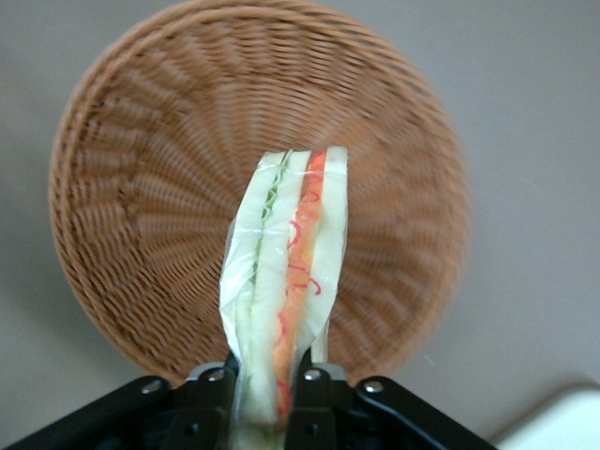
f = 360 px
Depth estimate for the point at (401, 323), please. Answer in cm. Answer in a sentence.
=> The range from the camera to the point at (401, 323) is 26.6cm.
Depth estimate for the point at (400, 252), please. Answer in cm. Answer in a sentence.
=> The range from the camera to the point at (400, 252) is 28.0cm.
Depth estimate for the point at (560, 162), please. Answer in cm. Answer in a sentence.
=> The range from the camera to the point at (560, 162) is 27.3cm.
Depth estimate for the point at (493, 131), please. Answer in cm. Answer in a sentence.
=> The range from the camera to the point at (493, 131) is 27.2cm.
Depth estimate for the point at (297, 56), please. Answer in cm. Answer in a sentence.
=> The range from the camera to the point at (297, 56) is 24.5cm.
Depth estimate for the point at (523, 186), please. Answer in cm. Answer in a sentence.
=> The range from the camera to the point at (523, 186) is 27.9cm.
